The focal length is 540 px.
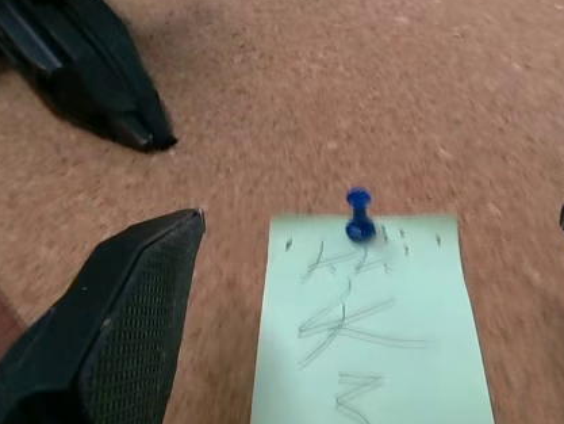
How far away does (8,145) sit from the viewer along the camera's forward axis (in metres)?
0.177

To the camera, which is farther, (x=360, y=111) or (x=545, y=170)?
(x=360, y=111)

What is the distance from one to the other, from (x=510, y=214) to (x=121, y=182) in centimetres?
11.5

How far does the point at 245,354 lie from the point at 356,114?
9.1 cm

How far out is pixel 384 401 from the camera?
11.5 cm

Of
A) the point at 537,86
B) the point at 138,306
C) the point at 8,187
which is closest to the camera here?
the point at 138,306

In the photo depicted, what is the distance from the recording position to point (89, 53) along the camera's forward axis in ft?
0.550

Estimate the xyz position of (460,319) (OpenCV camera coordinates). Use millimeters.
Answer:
(43, 26, 126)

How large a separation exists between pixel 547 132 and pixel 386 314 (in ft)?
0.300

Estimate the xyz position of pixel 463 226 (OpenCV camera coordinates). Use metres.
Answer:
(0.051, 0.004, 0.145)

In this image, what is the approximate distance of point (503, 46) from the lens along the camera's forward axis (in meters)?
0.204

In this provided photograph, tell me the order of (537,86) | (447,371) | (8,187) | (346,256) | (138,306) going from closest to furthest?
(138,306)
(447,371)
(346,256)
(8,187)
(537,86)

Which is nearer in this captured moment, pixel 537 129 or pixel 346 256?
pixel 346 256

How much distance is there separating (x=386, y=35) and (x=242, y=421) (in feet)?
0.523

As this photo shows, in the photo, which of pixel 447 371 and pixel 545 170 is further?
pixel 545 170

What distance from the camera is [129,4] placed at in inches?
9.37

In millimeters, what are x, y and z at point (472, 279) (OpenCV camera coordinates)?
(49, 17, 134)

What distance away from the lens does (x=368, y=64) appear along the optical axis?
0.652 feet

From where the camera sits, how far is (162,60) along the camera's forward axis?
206 mm

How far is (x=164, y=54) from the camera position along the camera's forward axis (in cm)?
20.9

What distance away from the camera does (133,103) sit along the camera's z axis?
0.551 ft

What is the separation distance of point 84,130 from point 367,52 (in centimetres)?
10.8
